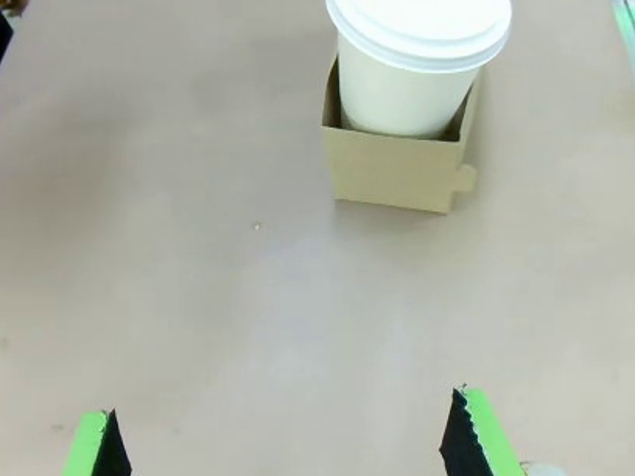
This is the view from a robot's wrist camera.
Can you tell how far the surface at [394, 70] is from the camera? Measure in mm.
264 mm
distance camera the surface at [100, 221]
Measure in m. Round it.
0.42 m
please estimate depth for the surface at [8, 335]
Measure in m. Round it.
0.40 m
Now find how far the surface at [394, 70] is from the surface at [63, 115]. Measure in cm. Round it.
34 cm
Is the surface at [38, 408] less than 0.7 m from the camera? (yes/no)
Yes
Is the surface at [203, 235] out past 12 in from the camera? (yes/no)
Yes
